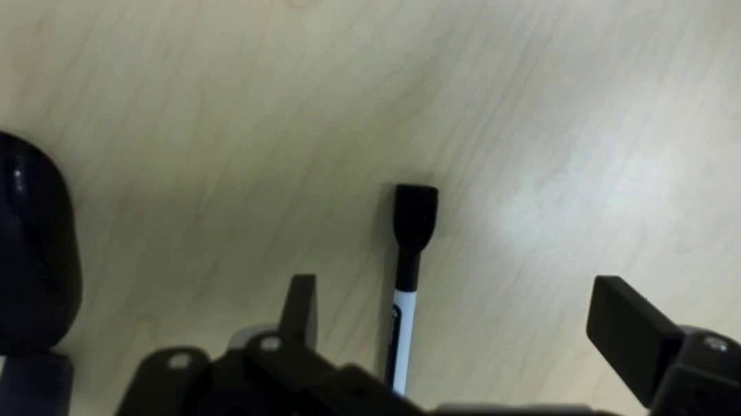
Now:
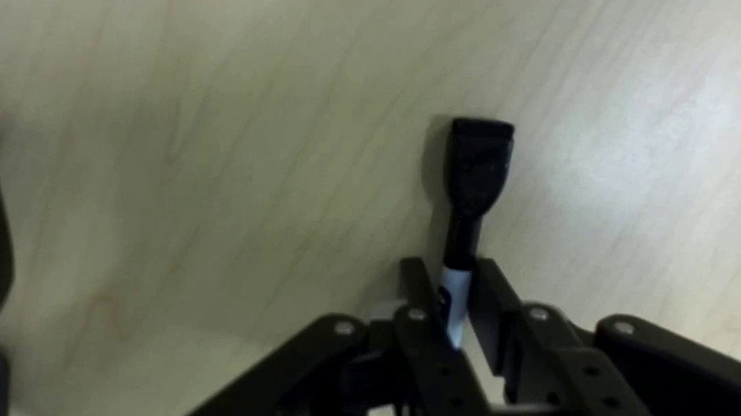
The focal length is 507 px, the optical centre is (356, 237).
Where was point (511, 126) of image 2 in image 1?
[436, 190]
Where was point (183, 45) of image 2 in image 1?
[209, 138]
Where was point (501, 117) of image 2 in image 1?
[432, 182]
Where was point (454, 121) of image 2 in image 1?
[398, 186]
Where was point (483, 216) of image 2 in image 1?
[421, 253]
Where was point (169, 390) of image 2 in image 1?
hidden
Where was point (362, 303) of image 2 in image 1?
[338, 315]
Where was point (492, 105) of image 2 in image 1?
[425, 173]
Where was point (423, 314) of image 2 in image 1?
on the gripper
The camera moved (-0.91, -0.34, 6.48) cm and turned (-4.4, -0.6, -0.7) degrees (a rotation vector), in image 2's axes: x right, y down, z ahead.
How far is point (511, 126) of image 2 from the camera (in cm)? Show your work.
Match in image 1: (436, 190)
Lens distortion: small
Without the rotation = (436, 190) rotated by (4.4, 0.6, 0.7) degrees = (443, 151)
Shift in x = 443 - 511 = -68 px
Pixels from centre = 443 - 356 = 87 px
Depth = (focal length · move right - pixels from centre · move ahead) / shift = (507 · (-0.91) - 87 · 6.48) / (-68) = (-461.37 - 563.76) / (-68) = -1025.13 / (-68) = 15.1 cm
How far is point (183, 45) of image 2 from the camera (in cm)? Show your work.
Match in image 1: (209, 138)
Lens distortion: small
Without the rotation = (209, 138) rotated by (4.4, 0.6, 0.7) degrees = (214, 95)
Shift in y = 95 - 45 = 50 px
Pixels from centre = 95 - 237 = -142 px
Depth = (focal length · move down - pixels from centre · move ahead) / shift = (507 · (-0.34) - (-142) · 6.48) / 50 = (-172.38 - (-920.16)) / 50 = 747.78 / 50 = 15.0 cm
